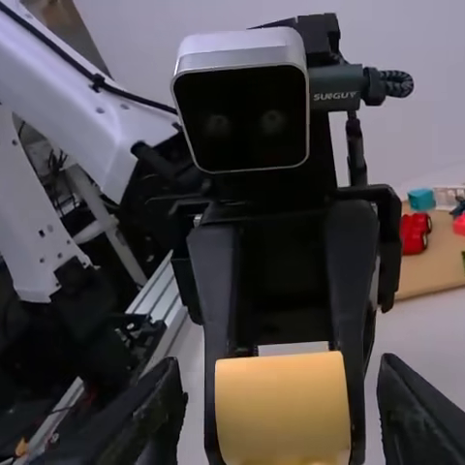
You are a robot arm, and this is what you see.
Tell the distance of the fingers tips to the yellow block near [282, 414]. In inches, please. Answer: 0.4
